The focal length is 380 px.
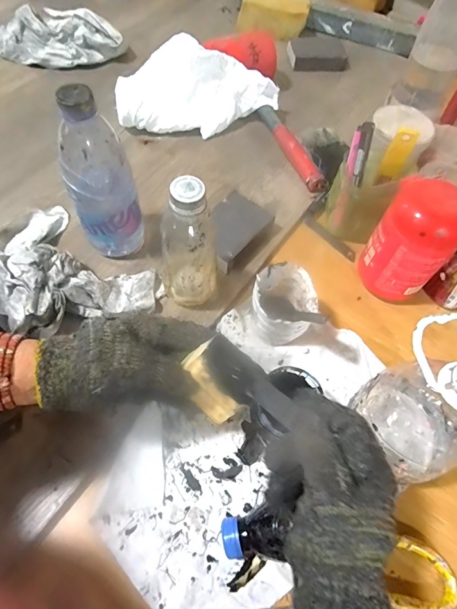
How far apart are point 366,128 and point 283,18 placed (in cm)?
44.6

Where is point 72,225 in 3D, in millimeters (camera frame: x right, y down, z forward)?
(-205, -104, 498)

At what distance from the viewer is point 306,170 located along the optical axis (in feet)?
1.763

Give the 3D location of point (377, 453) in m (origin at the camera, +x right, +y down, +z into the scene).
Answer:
(0.097, 0.097, 0.247)

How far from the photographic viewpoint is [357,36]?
29.79 inches

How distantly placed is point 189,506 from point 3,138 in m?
0.567

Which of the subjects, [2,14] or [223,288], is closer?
[223,288]

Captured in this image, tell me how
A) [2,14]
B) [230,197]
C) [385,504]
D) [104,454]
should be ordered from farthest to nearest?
1. [2,14]
2. [230,197]
3. [104,454]
4. [385,504]

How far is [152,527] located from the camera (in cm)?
34.5

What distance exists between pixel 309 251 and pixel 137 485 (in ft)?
1.146

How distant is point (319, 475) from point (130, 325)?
0.171m

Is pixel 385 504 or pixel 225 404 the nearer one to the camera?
pixel 385 504

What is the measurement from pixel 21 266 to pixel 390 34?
2.594 ft

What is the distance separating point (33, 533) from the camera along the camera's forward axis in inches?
13.00

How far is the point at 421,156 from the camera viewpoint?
54.7 centimetres

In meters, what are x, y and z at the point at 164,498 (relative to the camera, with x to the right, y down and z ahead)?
(-0.060, 0.183, 0.357)

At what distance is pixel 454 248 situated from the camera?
1.272 feet

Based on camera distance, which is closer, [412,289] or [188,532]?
[188,532]

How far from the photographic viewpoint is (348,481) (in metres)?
0.227

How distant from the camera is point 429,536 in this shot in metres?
0.352

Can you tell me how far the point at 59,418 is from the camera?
37.5 centimetres

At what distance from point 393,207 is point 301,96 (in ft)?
1.224

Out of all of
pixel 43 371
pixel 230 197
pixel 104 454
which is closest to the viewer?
pixel 43 371
